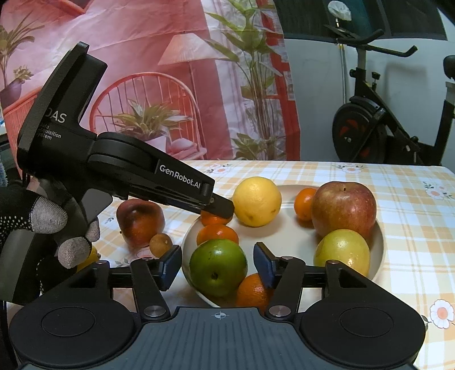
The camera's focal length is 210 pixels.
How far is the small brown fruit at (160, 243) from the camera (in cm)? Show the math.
True span ≈ 2.7 cm
Endpoints: (151, 252), (169, 236)
Span in the image = √((169 - 151)² + (252 - 236)²) = 24 px
Distance from the camera = focal length · true span / span in the image = 210 · 2.7 / 24 = 23.6 cm
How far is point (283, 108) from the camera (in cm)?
88.5
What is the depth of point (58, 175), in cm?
11.0
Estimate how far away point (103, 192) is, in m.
0.14
